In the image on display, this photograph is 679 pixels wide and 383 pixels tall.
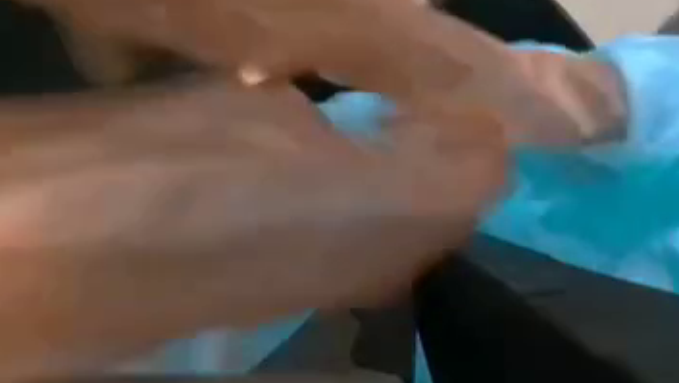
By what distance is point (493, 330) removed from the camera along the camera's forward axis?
6.8cm

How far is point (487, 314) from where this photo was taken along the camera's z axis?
0.070 m

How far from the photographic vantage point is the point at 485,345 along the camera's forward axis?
0.069 m

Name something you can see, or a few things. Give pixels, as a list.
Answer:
- sky-blue bag (658, 172)

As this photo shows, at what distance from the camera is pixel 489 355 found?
6.8 cm
